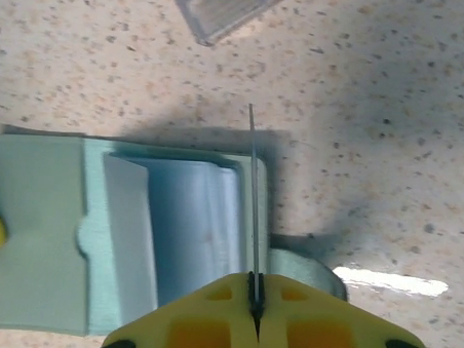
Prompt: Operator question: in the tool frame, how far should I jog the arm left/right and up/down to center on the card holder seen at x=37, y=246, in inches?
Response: Left 4.6 in, down 2.8 in.

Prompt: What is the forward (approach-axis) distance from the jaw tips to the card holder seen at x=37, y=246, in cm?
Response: Approx. 9.9 cm.

